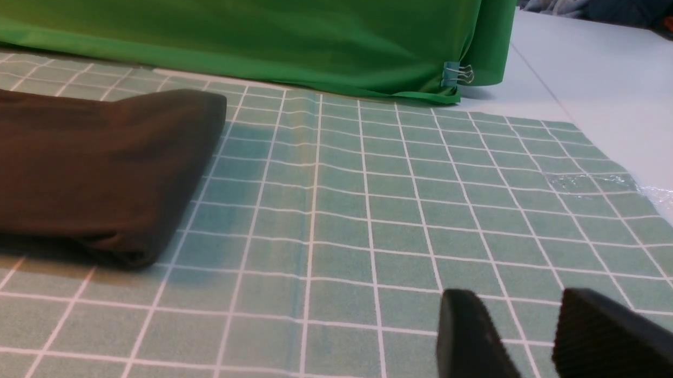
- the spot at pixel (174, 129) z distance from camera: 0.371 metres
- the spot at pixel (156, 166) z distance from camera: 0.330 metres
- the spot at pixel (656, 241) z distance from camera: 0.363 metres
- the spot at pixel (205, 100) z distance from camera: 0.413 metres
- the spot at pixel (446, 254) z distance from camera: 0.324 metres
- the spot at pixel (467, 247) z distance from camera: 0.335 metres
